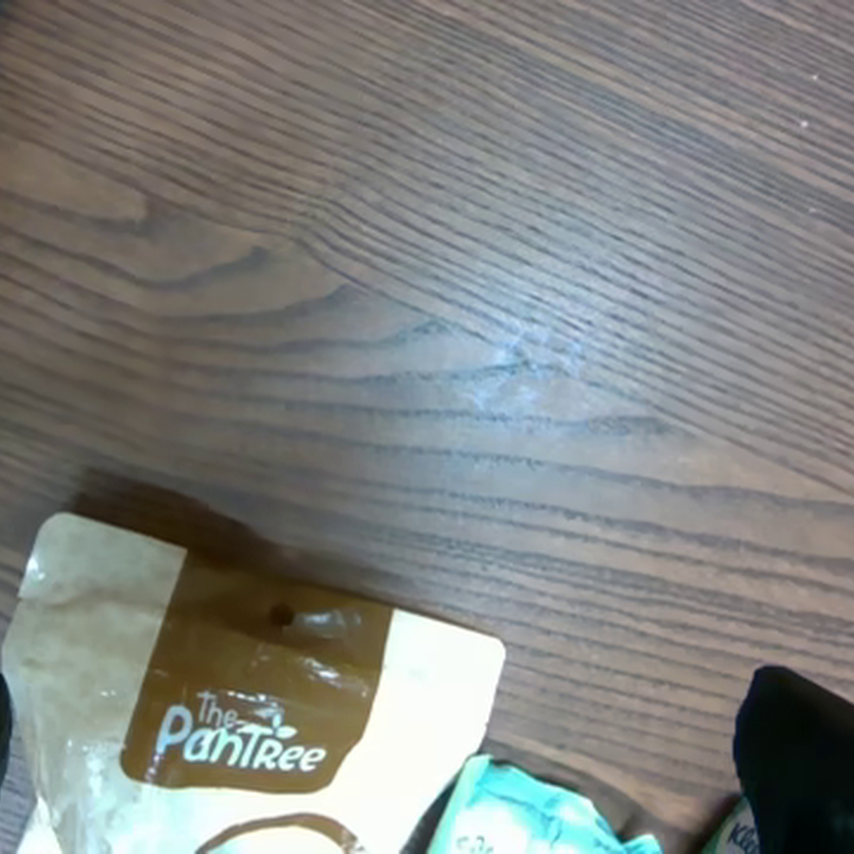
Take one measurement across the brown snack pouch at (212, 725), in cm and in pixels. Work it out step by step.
Actual size ≈ 14.3 cm
Edges: (3, 665), (440, 791)
Size in pixels = sqrt((440 - 3)^2 + (791 - 665)^2) = 455 px
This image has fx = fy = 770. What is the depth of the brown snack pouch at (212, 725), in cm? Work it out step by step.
Distance = focal length * actual size / size in pixels = 770 * 14.3 / 455 = 24.2 cm
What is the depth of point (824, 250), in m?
0.257
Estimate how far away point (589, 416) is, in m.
0.258
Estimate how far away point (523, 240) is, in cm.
25.1
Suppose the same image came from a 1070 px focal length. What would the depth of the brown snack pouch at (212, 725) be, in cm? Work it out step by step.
Distance = focal length * actual size / size in pixels = 1070 * 14.3 / 455 = 33.6 cm
